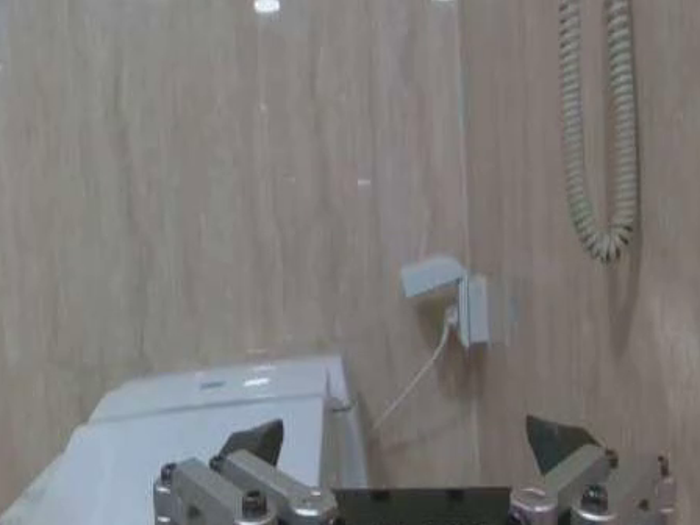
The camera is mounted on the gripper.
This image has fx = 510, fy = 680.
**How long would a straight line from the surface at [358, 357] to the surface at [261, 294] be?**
Approximately 21.3 centimetres

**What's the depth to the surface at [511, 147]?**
Approximately 68.7 centimetres

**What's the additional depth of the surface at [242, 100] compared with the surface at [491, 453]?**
Approximately 16.9 centimetres

